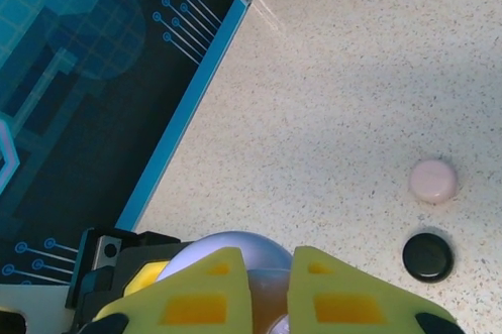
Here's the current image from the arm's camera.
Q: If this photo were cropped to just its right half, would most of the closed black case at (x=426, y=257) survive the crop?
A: yes
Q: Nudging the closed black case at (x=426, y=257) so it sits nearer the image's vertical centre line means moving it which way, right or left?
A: left
